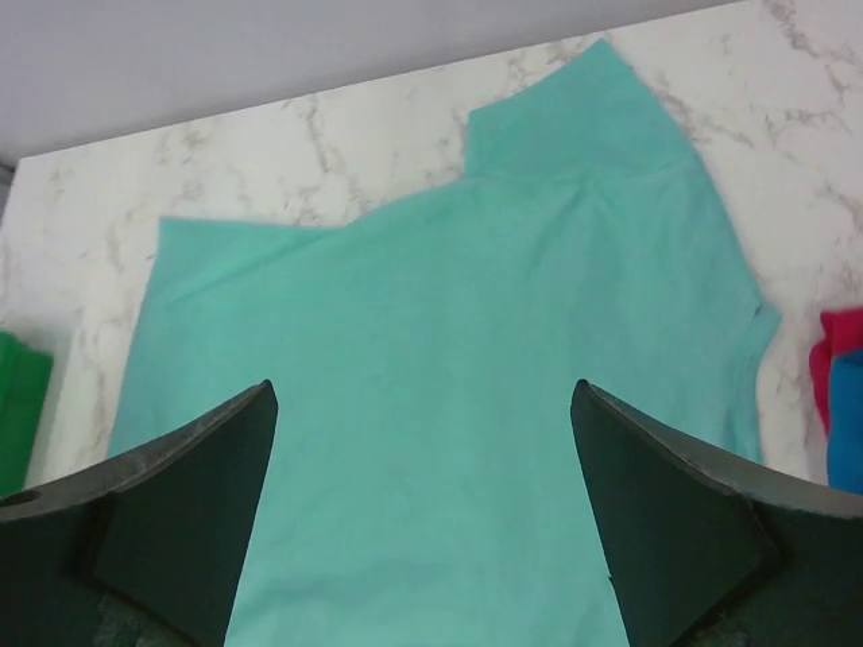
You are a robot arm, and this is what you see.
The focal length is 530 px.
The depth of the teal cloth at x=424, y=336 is 43.6 cm.
